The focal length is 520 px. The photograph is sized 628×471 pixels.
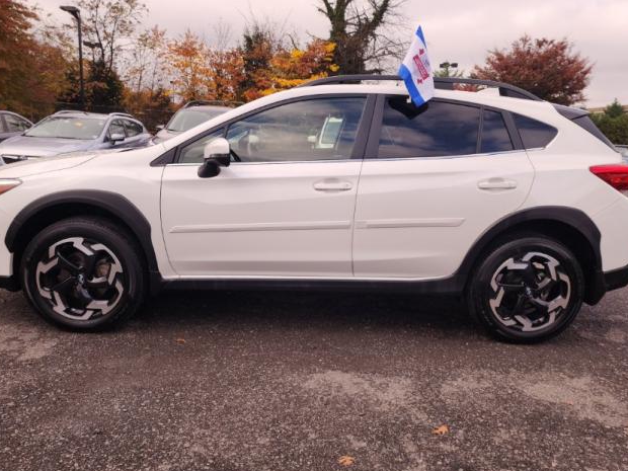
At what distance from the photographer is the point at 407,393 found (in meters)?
2.76

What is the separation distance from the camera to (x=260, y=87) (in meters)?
24.7

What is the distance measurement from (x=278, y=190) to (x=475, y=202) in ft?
4.10

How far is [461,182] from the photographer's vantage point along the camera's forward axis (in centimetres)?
326

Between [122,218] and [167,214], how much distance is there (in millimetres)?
290

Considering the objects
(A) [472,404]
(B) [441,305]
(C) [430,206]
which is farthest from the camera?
(B) [441,305]

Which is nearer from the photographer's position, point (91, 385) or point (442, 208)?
point (91, 385)

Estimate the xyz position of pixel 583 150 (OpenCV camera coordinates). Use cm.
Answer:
(177, -56, 338)

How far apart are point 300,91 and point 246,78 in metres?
23.4

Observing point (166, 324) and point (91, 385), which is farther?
point (166, 324)

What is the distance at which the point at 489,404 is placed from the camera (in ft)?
8.78

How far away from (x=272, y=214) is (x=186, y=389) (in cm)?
116

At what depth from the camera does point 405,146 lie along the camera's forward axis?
11.0 ft

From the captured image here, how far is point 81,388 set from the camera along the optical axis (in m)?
2.71

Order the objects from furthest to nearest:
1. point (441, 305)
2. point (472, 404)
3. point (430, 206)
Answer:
1. point (441, 305)
2. point (430, 206)
3. point (472, 404)

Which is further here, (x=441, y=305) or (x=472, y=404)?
(x=441, y=305)

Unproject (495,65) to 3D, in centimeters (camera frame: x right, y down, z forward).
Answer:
(1164, -1091, 3286)

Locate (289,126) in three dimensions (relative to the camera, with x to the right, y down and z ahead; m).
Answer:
(-0.16, -0.72, 3.39)

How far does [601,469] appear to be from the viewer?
2174 mm

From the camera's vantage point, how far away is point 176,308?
395 centimetres

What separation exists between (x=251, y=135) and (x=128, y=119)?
8442 millimetres

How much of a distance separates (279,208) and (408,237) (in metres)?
0.85

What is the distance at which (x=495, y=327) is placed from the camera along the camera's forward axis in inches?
134
